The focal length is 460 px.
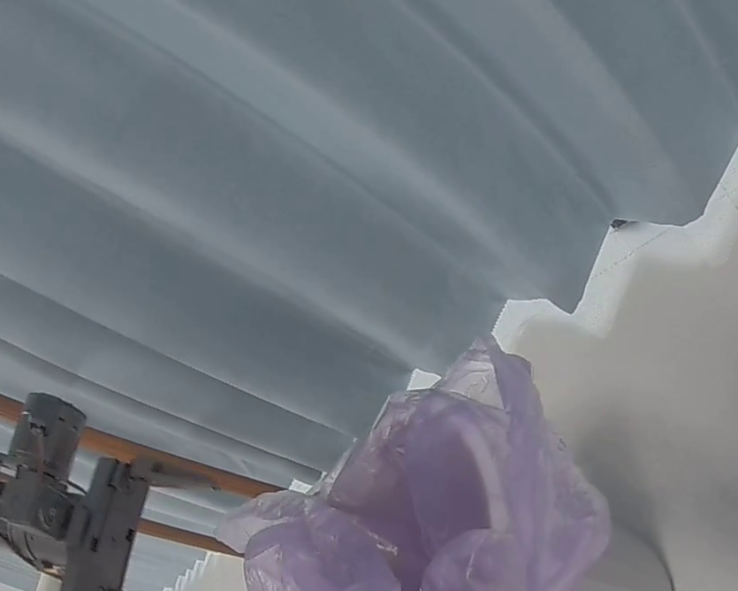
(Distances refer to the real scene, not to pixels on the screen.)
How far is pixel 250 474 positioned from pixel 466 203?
68.0cm

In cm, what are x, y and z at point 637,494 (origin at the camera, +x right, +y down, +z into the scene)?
(23.3, 16.8, 32.9)

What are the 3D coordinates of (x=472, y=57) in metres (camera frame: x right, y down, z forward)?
(0.083, -0.228, 0.426)

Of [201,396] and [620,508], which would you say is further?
[201,396]

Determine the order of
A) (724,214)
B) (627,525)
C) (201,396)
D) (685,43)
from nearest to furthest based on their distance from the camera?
(627,525) < (685,43) < (724,214) < (201,396)

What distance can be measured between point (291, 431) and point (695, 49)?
760 millimetres

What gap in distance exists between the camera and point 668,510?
0.295m

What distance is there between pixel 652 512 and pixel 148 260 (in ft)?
2.175

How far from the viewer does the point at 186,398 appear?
0.732 m

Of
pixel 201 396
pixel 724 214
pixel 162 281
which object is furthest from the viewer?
pixel 201 396

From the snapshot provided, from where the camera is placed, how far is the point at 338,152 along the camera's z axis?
19.98 inches

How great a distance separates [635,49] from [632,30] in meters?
0.017

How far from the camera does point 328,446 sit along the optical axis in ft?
2.592

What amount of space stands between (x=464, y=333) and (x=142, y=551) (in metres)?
1.564

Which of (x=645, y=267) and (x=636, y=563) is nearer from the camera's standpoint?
(x=636, y=563)

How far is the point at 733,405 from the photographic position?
0.973ft

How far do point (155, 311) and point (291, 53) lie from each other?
37.8 cm

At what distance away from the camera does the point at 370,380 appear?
719mm

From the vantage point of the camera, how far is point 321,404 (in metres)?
0.685

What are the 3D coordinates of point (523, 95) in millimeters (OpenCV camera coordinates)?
(136, -199, 431)

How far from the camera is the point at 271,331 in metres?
0.673

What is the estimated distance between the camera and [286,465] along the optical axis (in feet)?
2.748
